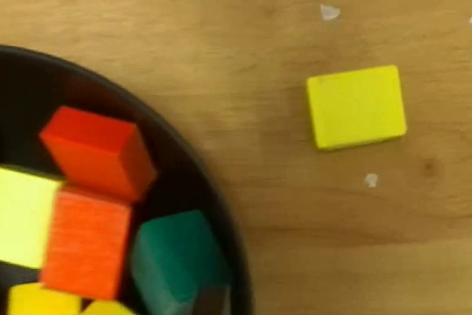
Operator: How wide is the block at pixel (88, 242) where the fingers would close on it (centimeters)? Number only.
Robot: 2.7
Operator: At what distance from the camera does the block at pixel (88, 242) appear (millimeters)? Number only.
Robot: 231
